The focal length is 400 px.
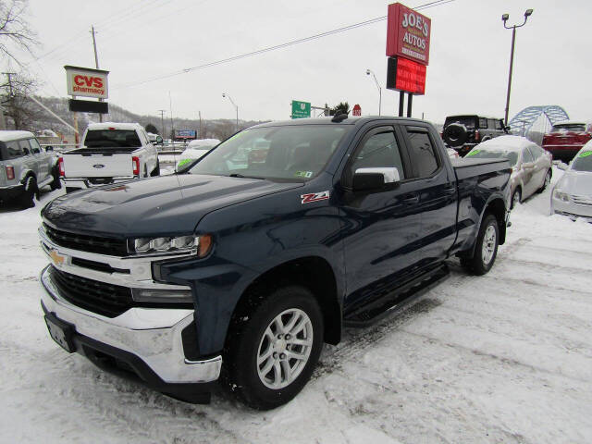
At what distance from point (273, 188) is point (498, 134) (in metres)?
18.2

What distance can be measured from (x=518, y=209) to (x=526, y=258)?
4.17 m

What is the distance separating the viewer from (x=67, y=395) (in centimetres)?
268

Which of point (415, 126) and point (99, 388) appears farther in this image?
point (415, 126)

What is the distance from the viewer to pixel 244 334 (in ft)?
7.36

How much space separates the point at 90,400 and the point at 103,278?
40.6 inches

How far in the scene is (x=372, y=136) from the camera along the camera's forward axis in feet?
10.9

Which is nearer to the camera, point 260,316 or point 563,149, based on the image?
point 260,316

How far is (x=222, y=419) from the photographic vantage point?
8.13ft

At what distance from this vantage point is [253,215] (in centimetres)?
227

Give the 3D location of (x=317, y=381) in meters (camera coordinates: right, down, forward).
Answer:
(0.16, 1.14, 2.86)

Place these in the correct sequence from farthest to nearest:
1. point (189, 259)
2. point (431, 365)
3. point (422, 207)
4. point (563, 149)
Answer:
point (563, 149) > point (422, 207) > point (431, 365) > point (189, 259)

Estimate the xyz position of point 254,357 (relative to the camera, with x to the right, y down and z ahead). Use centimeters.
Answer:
(-24, 79, 231)

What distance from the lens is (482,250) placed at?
5.09m

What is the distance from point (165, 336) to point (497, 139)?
11.6m

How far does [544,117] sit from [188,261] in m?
83.7

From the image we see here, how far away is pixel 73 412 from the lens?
8.25ft

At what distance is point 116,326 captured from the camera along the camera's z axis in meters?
2.08

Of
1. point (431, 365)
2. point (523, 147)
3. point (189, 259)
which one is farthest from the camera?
point (523, 147)

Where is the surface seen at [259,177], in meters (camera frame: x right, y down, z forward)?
(-0.28, -0.35, 3.07)

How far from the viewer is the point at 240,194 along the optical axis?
2479 millimetres

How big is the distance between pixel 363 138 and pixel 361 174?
569 millimetres

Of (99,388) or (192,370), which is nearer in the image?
(192,370)
